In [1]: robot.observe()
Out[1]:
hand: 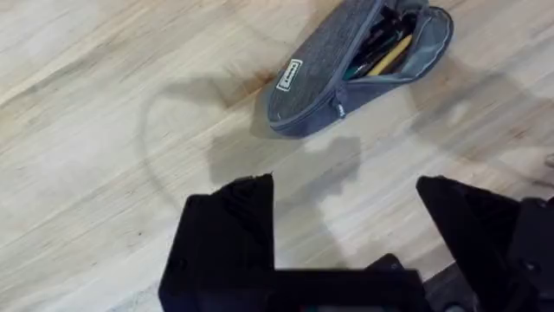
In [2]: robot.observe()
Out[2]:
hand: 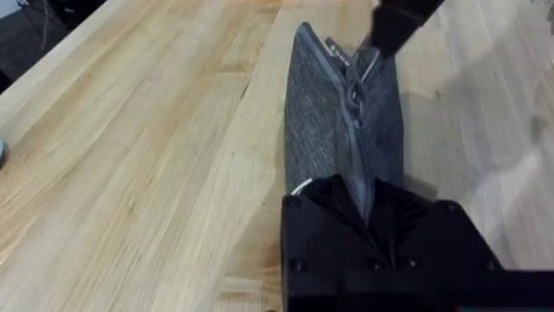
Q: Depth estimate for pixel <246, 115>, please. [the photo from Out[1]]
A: 39.7 centimeters
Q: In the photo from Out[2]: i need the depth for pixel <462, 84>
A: 34.3 centimeters
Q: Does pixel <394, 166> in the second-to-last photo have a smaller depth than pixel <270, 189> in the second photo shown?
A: no
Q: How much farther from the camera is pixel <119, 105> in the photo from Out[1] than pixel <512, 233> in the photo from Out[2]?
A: 14.2 centimeters
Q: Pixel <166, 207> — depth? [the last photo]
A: 27.6 centimeters
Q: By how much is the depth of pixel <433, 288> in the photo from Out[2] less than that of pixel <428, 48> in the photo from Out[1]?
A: 27.3 centimeters
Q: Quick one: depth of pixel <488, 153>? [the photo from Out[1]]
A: 44.6 centimeters
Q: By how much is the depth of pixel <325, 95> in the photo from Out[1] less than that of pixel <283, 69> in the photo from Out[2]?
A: 7.2 centimeters
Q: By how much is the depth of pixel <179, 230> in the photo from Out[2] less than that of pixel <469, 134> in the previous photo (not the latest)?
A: 17.7 centimeters
